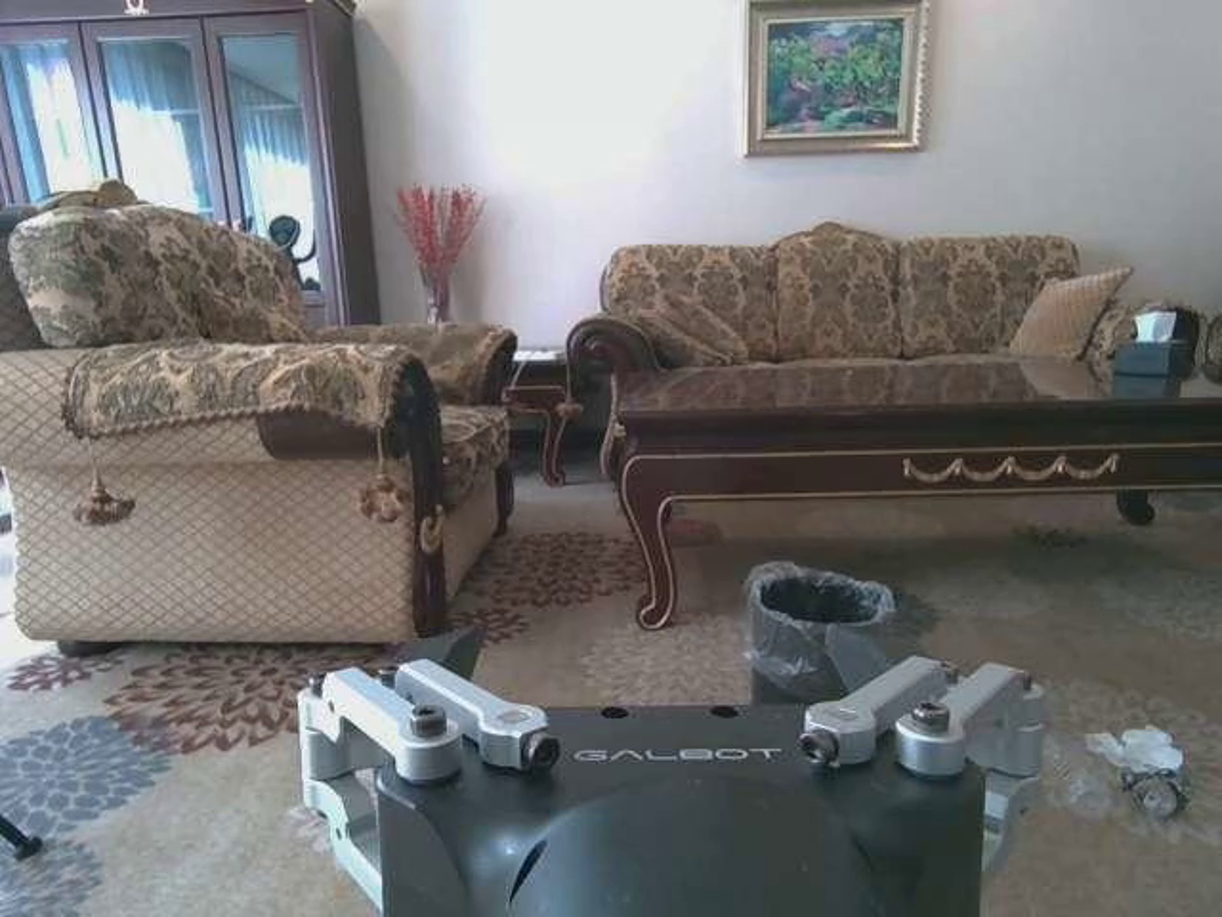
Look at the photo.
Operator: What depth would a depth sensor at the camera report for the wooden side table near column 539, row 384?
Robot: ~2908 mm
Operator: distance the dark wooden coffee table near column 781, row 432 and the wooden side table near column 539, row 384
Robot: ~1481 mm
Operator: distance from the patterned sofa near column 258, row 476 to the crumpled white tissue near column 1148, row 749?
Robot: ~1619 mm
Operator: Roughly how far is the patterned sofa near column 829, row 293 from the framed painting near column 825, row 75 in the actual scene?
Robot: ~1009 mm
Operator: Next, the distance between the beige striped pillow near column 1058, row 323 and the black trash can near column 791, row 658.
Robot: ~2465 mm
